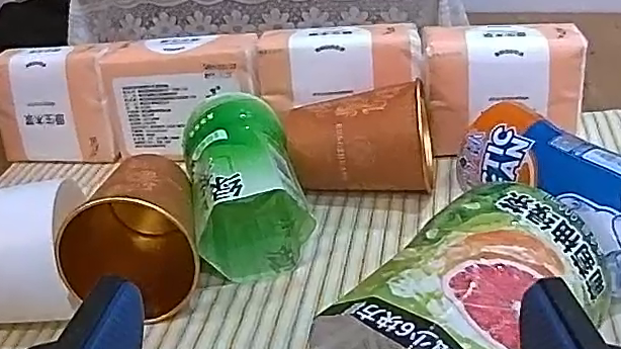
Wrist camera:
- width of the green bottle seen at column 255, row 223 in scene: 2.2 in.
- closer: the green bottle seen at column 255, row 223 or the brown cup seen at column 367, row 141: The green bottle.
